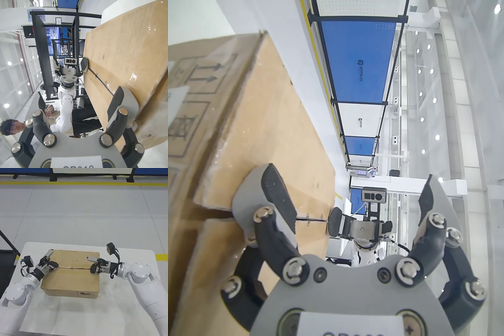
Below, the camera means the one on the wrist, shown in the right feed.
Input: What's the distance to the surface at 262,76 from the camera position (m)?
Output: around 0.097 meters
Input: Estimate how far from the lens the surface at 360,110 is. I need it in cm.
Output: around 330.1 centimeters
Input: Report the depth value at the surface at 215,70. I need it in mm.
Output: around 86 millimeters
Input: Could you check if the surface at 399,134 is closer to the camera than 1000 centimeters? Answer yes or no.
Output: yes
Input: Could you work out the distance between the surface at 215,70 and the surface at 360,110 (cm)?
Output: around 348.7 centimeters
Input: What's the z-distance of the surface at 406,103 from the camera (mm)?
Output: around 6675 millimeters
